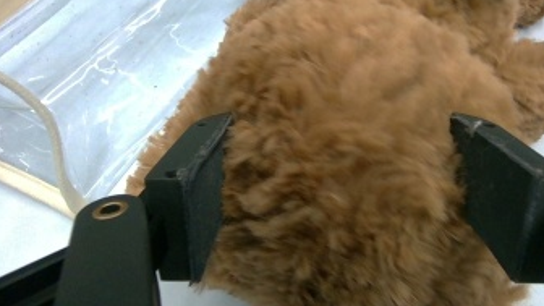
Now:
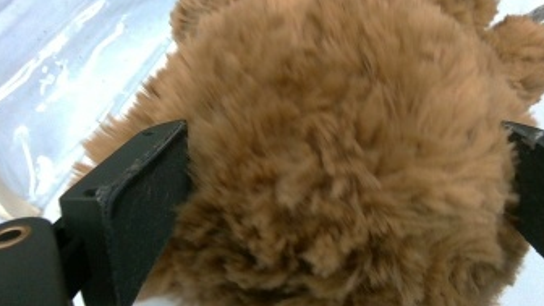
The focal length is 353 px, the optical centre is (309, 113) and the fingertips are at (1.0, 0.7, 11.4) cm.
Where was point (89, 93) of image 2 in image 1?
[142, 97]
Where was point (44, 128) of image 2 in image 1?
[97, 129]
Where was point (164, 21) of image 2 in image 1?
[214, 34]
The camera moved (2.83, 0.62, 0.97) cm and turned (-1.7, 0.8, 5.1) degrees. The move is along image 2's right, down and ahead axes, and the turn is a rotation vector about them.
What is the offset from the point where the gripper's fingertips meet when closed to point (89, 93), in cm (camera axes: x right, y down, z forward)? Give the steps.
Match in image 1: (142, 97)
Lens distortion: small
Without the rotation = (142, 97) rotated by (1.7, -0.8, -5.1) degrees = (134, 102)
Shift in x = 134 − 89 = 45 px
Pixels from centre = 134 − 309 = -175 px
Depth = (focal length × move right − pixels from centre × move ahead) / shift = (353 × 2.83 − (-175) × 0.97) / 45 = (998.99 − (-169.75)) / 45 = 1168.74 / 45 = 26.0 cm
Right of the camera = (x − centre x) × depth / focal length = (89 − 309) × 26.0 / 353 = -16.2 cm
Down from the camera = (y − centre y) × depth / focal length = (93 − 113) × 26.0 / 353 = -1.5 cm
From the fingertips = (right, down, depth) − fingertips = (-16.2, -1.5, 26.0) − (1.0, 0.7, 11.4) = (-17.2, -2.2, 14.6) cm
Between the fingers? no
